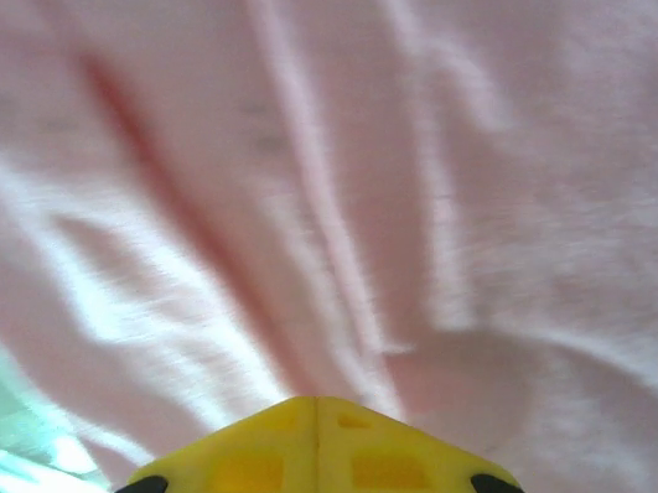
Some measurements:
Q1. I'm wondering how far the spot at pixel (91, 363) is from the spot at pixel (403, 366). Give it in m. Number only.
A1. 0.096

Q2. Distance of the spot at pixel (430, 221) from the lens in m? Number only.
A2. 0.086

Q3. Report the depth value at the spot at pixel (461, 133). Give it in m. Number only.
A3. 0.076

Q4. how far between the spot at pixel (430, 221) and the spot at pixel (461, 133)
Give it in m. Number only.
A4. 0.017

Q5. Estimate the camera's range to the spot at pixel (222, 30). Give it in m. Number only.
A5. 0.078

